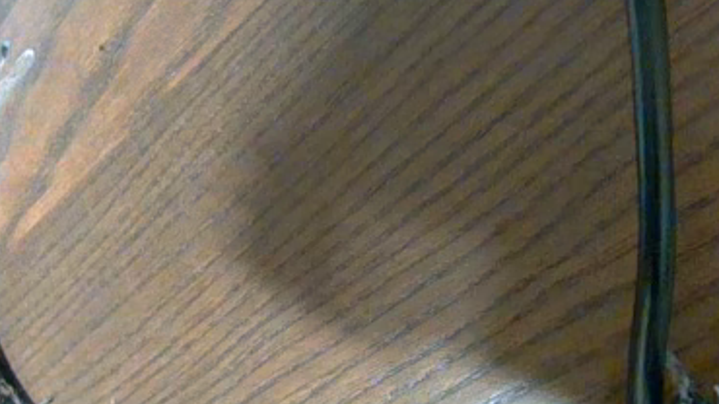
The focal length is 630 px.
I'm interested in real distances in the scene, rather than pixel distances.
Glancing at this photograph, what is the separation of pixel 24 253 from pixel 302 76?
10.6cm

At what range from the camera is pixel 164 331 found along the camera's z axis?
0.151 meters

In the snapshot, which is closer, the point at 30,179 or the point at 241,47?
the point at 241,47

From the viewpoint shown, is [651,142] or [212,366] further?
[212,366]

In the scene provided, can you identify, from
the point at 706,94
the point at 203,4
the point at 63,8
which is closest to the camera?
the point at 706,94

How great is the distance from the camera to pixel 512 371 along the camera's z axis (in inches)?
4.35

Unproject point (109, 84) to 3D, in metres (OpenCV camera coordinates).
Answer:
(-0.064, -0.030, 0.160)

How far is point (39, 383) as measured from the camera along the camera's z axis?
17.5cm

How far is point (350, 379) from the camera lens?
0.126 meters

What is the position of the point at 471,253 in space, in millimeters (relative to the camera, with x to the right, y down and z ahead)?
(20, 9, 114)

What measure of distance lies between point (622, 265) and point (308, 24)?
7.6cm

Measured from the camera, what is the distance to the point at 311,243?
0.428ft

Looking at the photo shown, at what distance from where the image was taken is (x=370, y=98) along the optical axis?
0.124 metres

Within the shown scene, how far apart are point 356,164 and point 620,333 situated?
0.056 meters

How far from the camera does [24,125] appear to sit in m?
0.178

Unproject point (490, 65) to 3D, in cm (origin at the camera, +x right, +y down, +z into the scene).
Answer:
(2.3, -2.4, 11.3)

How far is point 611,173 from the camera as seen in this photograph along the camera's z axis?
0.339 ft

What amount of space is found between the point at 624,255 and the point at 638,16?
37mm

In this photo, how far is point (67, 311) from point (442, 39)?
124 millimetres

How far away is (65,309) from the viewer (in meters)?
0.169

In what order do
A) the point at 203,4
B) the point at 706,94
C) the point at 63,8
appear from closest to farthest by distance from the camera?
the point at 706,94 → the point at 203,4 → the point at 63,8
